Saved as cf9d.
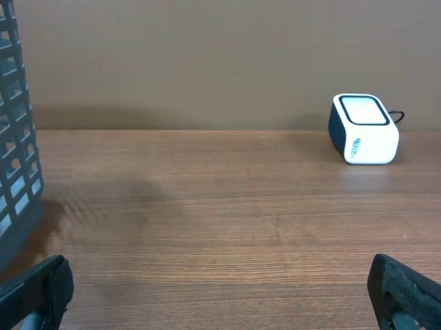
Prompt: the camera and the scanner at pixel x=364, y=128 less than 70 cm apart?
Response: yep

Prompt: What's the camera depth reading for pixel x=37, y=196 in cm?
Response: roughly 37.7 cm

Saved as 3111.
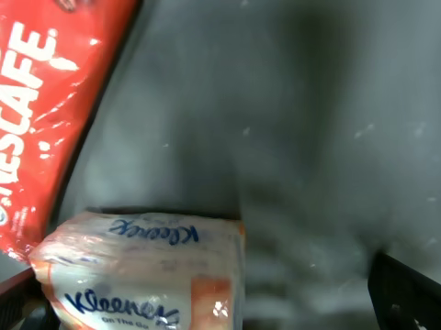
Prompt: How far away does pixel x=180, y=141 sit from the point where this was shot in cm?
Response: roughly 8.0 cm

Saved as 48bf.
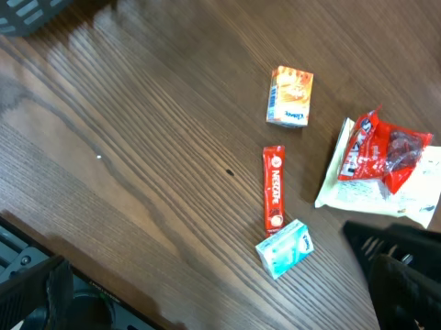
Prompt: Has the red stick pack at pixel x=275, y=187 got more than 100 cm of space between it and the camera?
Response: nope

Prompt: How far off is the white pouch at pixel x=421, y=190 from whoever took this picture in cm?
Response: roughly 44.4 cm

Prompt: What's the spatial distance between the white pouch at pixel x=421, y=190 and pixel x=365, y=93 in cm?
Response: roughly 17.0 cm

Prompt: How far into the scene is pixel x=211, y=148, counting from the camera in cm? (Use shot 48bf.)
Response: roughly 39.7 cm

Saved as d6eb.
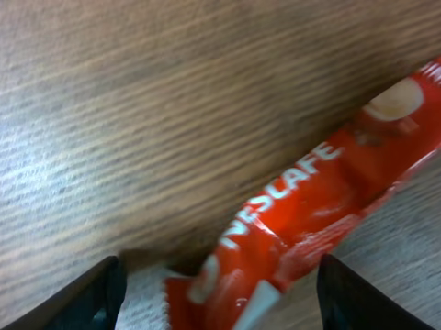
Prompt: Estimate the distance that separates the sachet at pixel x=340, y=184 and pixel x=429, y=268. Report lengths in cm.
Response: roughly 5.9 cm

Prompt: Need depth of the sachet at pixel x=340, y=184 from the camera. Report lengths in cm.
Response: roughly 9.3 cm

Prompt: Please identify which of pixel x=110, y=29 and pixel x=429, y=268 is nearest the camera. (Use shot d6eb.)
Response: pixel x=110, y=29

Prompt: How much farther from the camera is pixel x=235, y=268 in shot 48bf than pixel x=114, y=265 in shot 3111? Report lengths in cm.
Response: 34.2 cm

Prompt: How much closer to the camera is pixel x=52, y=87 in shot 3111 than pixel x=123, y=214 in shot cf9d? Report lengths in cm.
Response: 31.8 cm

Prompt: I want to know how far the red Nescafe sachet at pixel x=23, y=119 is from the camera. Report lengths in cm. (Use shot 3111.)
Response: roughly 6.8 cm

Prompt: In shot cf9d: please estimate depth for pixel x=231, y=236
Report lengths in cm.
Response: roughly 35.0 cm

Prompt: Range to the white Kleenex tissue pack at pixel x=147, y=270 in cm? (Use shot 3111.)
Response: roughly 7.2 cm

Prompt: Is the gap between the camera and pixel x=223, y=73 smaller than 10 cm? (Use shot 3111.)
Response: yep

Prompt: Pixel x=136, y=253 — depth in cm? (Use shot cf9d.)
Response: roughly 32.6 cm

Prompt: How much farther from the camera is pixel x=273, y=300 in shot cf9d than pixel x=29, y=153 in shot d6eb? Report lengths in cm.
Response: 18.5 cm

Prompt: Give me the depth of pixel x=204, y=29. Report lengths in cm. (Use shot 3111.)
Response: roughly 6.5 cm

